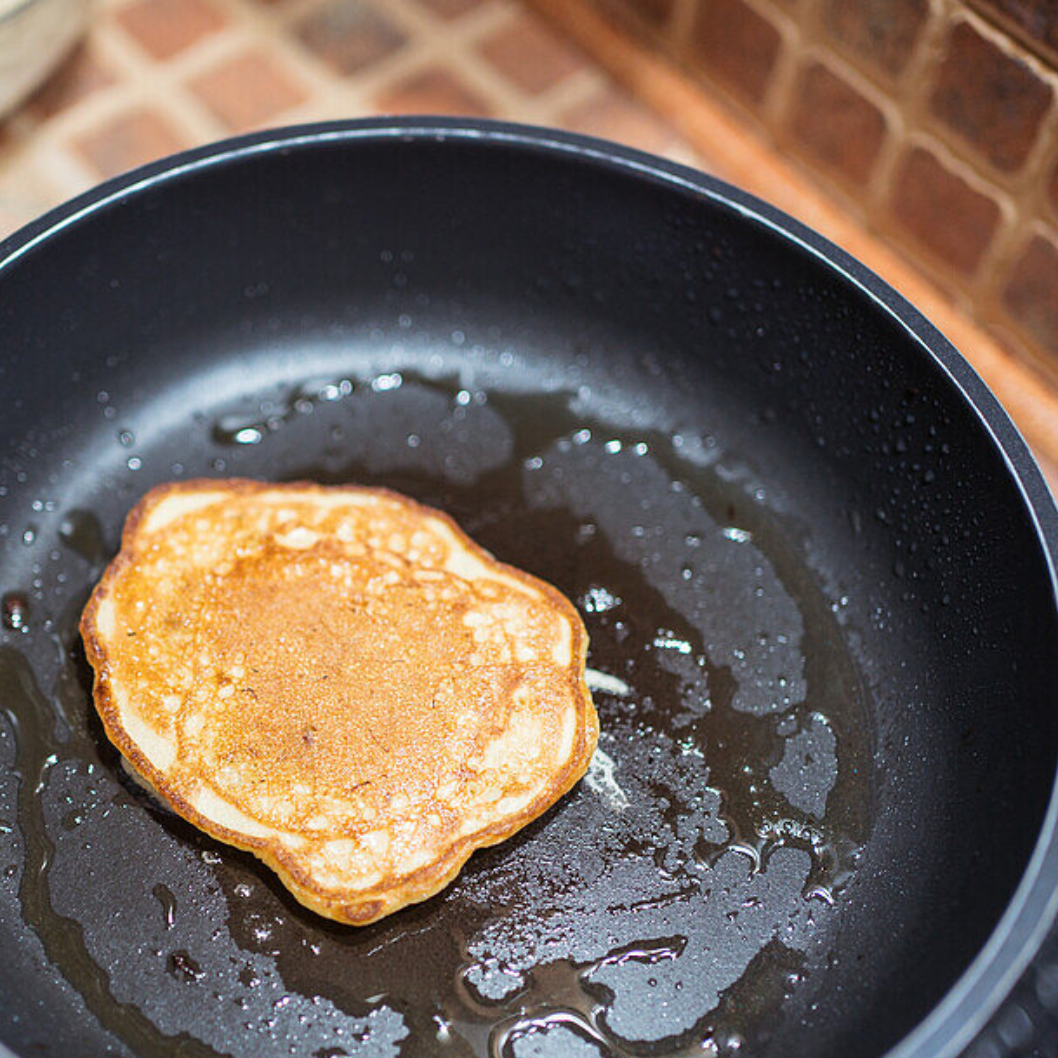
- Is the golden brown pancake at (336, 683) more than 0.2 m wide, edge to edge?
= no
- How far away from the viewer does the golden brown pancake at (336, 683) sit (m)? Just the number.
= 0.469
